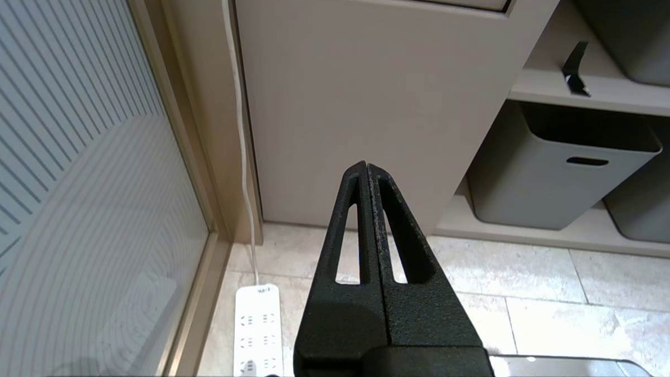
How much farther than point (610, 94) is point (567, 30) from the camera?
about 112 mm
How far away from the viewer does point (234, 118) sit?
about 558 mm
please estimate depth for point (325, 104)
about 578 mm
